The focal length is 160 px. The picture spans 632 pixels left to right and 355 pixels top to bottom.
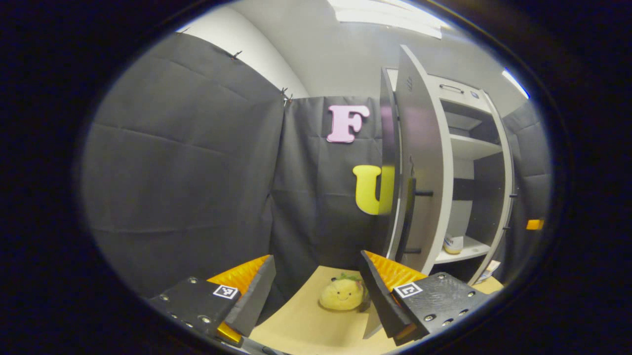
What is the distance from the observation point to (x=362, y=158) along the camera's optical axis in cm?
102.6

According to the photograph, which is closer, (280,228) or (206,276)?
(206,276)

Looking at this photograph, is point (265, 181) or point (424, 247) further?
point (265, 181)

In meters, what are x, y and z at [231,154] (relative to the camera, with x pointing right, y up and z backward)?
(-0.427, 0.144, -0.715)

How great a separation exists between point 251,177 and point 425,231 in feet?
2.889

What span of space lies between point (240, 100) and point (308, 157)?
25.06 inches

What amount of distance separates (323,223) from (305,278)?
0.578m

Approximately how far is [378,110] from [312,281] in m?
1.424

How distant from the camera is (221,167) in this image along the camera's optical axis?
2.170ft

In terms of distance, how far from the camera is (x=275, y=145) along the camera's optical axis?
3.619ft

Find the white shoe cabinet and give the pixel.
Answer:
(464, 148)

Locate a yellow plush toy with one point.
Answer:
[341,295]

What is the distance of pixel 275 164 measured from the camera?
3.716 ft

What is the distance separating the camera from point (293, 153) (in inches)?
44.37

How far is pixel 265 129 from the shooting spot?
967mm

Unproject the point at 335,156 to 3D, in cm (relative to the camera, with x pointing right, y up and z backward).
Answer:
(14.1, 18.0, -107.3)

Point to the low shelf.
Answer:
(464, 254)

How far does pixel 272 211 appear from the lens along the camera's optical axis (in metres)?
1.087

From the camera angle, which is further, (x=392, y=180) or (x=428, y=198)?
(x=392, y=180)

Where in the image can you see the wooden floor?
(306, 325)

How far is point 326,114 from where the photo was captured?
1.134 m
